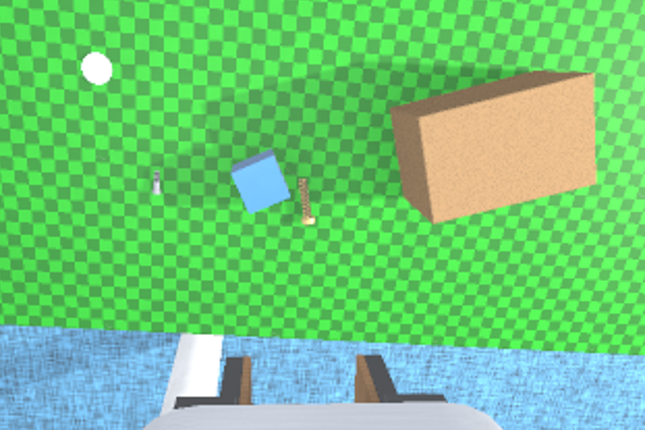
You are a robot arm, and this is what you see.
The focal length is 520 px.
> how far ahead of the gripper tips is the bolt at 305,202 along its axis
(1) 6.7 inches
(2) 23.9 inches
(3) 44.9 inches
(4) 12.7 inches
4
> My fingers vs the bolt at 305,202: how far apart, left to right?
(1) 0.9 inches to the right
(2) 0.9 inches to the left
1
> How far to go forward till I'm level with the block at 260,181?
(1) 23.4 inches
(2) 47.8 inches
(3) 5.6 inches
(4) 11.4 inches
4
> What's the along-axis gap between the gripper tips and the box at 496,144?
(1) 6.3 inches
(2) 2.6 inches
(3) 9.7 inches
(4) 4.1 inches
3
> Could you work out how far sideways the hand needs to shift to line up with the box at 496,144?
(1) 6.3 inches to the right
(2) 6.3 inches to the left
1
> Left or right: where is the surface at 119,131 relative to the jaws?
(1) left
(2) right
1
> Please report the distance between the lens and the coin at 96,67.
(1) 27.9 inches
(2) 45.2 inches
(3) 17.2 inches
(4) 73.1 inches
3
